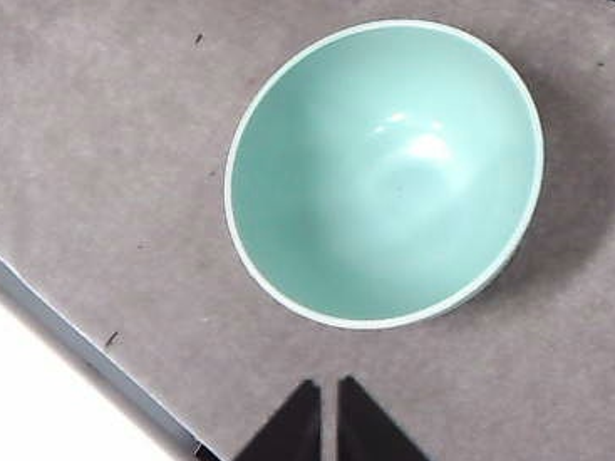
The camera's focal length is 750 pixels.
Which of these is closer to the viewer: the spot at pixel (535, 126) or the spot at pixel (367, 433)? Answer: The spot at pixel (367, 433)
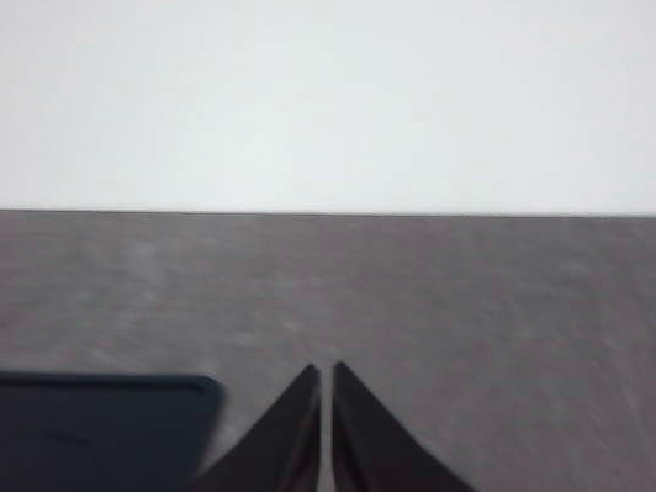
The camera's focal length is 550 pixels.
Which of these is closer to the viewer: the spot at pixel (17, 451) or the spot at pixel (612, 82)? Answer: The spot at pixel (17, 451)
